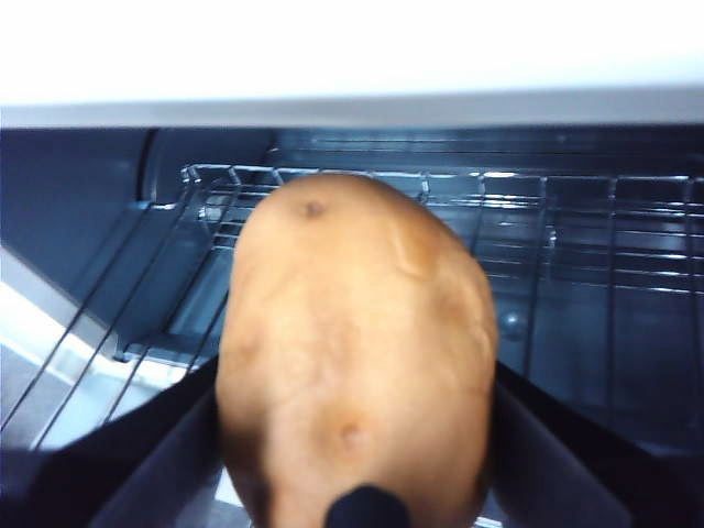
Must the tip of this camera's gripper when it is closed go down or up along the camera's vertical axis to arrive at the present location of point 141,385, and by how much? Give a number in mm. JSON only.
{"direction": "down", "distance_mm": 31}

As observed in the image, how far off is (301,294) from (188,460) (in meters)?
0.038

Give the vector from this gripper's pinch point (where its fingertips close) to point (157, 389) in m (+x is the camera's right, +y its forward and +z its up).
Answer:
(-0.092, 0.091, -0.032)

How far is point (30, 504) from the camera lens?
53 millimetres

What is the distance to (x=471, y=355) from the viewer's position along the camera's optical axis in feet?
0.297

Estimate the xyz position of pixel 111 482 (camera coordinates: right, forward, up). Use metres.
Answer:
(-0.034, 0.067, -0.030)

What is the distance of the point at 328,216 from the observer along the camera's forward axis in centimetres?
8.9

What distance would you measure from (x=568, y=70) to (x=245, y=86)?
0.045 m

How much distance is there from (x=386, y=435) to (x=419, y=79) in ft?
0.176

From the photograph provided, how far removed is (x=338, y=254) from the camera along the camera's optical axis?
0.086 metres

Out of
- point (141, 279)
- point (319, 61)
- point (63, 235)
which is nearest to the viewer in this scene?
point (319, 61)

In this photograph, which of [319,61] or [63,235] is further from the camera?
[63,235]

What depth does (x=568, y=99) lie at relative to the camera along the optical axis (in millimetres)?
64

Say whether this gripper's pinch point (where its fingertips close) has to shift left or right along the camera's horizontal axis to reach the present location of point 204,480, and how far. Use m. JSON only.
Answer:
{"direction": "left", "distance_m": 0.031}

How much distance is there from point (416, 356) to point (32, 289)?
0.176 meters

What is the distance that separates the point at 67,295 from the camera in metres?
0.208

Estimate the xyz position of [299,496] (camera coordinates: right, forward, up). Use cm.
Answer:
(-1.0, 7.9, -3.7)

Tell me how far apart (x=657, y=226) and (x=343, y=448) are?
21.0cm

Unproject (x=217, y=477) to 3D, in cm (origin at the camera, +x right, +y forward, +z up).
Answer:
(-3.0, 10.5, -4.6)

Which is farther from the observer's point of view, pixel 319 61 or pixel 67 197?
pixel 67 197

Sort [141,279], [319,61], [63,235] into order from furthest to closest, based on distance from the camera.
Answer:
[141,279]
[63,235]
[319,61]

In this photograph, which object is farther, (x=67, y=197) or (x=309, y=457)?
(x=67, y=197)

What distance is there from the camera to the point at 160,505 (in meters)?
0.082

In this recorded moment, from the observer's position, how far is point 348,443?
0.258ft

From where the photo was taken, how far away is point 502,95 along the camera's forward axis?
65 mm

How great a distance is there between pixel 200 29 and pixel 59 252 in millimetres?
169

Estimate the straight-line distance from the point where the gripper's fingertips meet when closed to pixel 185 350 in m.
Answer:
0.132
